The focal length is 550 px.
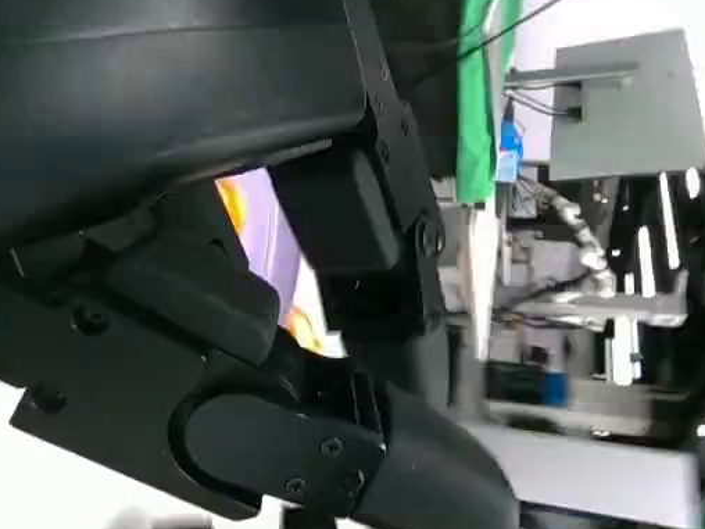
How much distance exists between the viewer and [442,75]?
84.9 cm

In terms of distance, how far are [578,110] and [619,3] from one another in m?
0.68

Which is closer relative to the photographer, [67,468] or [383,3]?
[67,468]

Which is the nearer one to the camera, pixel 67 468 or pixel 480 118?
pixel 67 468

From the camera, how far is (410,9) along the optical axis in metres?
0.78

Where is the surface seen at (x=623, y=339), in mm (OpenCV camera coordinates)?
(2305, 640, 4531)

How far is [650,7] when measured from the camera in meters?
1.72

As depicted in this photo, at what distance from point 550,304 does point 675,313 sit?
497 mm

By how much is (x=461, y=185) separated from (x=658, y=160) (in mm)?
542

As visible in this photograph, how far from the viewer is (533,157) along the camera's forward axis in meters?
2.06

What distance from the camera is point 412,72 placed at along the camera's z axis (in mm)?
854

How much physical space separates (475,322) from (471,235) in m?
0.31

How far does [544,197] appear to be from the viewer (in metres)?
2.22

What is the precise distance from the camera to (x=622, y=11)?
5.757 feet

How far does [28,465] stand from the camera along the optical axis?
0.705 ft

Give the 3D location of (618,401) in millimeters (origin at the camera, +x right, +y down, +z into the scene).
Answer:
(2221, 1154, 4448)

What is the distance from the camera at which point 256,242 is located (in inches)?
14.14

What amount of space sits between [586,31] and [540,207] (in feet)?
2.46

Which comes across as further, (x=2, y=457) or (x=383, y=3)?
(x=383, y=3)

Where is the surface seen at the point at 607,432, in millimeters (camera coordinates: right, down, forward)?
(2104, 1394, 4396)

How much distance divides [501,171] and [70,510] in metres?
1.21
